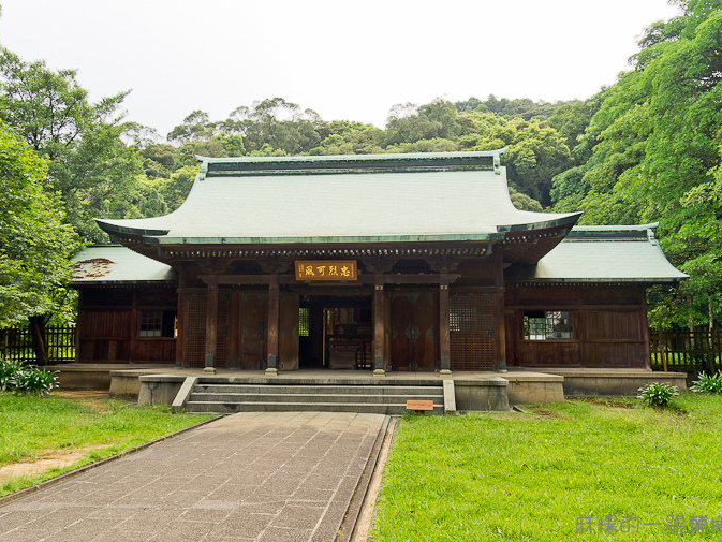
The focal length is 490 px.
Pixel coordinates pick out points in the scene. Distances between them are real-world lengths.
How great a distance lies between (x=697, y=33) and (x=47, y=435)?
19.3 meters

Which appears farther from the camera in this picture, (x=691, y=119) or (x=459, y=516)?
(x=691, y=119)

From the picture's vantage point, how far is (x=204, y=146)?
5549 centimetres

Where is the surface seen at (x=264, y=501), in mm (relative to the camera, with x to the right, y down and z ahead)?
(-932, 2224, 4708)

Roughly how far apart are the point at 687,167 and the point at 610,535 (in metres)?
14.9

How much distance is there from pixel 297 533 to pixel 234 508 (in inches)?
35.1

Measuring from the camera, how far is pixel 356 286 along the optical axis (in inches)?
504

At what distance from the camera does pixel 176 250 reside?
11.9 m

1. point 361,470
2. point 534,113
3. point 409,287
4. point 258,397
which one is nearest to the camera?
point 361,470

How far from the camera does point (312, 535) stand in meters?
3.91

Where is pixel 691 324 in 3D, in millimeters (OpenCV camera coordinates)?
(10310, 1672, 15455)

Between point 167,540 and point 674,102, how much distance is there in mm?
18279

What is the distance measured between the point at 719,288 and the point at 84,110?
25.6m

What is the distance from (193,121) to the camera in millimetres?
70417

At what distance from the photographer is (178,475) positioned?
560cm

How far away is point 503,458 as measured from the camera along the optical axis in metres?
6.20

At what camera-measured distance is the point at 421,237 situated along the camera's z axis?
1111 centimetres

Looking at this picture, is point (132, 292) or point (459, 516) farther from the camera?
point (132, 292)

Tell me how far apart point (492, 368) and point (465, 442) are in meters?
5.99

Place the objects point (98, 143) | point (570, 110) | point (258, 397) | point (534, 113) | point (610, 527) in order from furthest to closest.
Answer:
point (534, 113) > point (570, 110) > point (98, 143) > point (258, 397) > point (610, 527)

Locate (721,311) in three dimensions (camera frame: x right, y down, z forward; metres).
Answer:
(11.14, 1.26, 15.32)

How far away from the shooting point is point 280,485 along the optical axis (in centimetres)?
521
